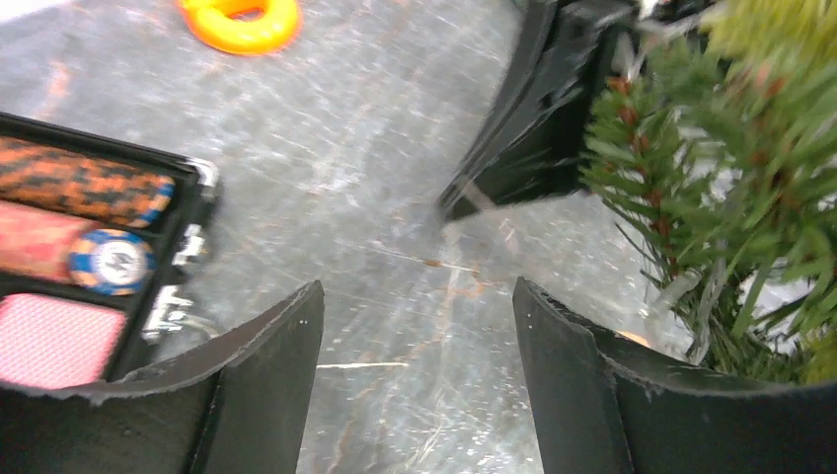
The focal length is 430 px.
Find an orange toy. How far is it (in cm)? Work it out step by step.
Location: (239, 37)
Opposite edges: (190, 27), (299, 27)
Size in the image = 299 - 190 = 109 px
Real size: about 9.0 cm
Distance from the camera = focal length * real size / size in the image = 430 * 9.0 / 109 = 35.5 cm
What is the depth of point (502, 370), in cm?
30.4
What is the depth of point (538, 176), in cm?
23.9
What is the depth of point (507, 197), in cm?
24.3
